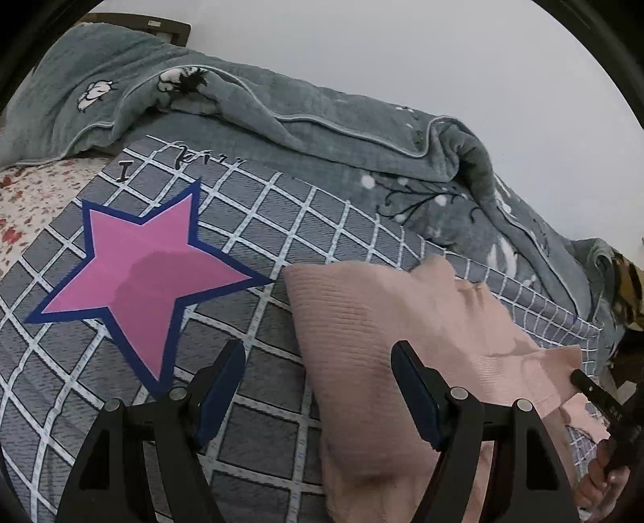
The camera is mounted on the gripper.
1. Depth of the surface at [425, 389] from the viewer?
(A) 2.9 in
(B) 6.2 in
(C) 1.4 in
A
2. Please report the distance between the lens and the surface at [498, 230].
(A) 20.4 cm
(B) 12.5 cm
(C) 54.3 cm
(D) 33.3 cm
D
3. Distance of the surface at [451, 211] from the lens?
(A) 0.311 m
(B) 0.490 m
A
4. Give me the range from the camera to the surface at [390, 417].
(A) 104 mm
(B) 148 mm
A
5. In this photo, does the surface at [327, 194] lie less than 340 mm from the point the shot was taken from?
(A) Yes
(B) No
A
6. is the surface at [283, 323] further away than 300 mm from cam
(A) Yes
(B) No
B
